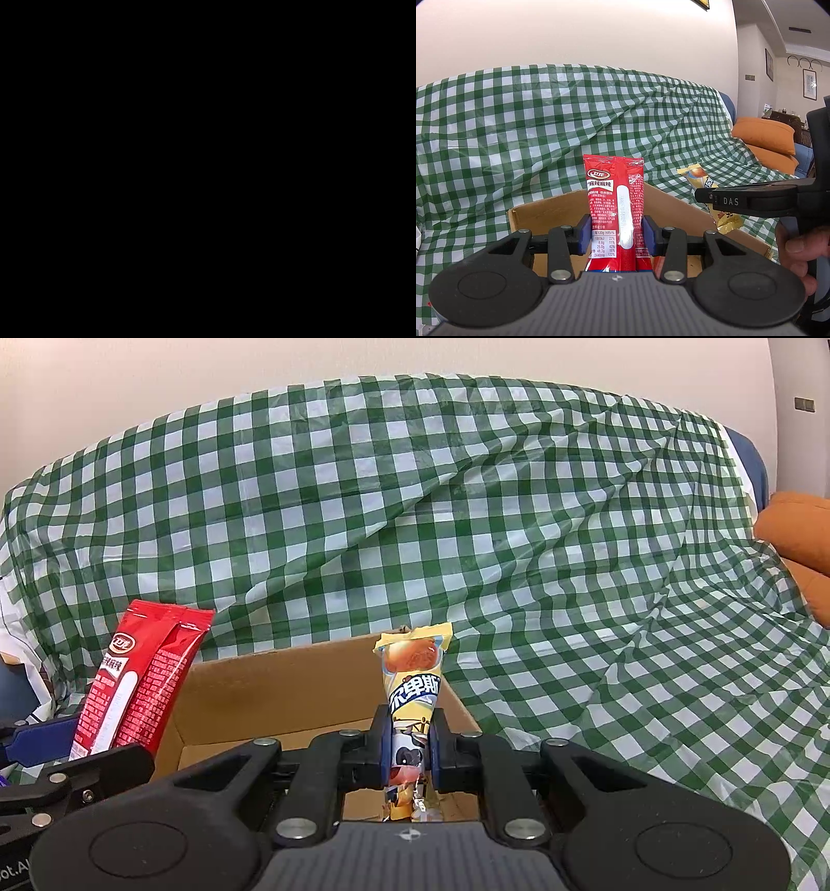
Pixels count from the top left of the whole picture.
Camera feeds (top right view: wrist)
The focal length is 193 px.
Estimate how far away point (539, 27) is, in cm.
54.6
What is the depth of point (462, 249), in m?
0.312
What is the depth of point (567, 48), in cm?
64.0
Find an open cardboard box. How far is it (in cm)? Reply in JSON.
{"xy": [550, 214], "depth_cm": 35.0}
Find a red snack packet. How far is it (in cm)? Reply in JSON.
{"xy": [615, 196], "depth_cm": 15.7}
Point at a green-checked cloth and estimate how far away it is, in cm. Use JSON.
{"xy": [519, 129], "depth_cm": 49.9}
